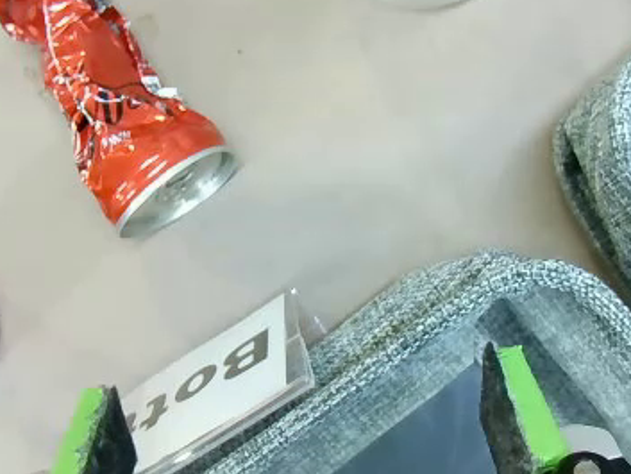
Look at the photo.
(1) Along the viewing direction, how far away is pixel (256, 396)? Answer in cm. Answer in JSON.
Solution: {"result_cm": 17.9}
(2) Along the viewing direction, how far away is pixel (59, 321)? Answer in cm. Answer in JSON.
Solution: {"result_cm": 25.9}
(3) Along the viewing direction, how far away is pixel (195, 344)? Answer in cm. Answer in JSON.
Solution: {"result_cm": 25.3}
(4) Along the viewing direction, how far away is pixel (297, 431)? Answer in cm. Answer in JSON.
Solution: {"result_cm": 17.2}
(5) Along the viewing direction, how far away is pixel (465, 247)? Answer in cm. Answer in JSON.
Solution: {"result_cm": 24.4}
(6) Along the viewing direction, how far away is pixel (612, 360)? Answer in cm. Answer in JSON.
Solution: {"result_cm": 17.3}
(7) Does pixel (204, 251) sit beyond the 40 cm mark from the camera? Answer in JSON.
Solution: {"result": false}
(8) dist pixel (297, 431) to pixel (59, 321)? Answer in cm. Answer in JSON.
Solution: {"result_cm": 13.6}
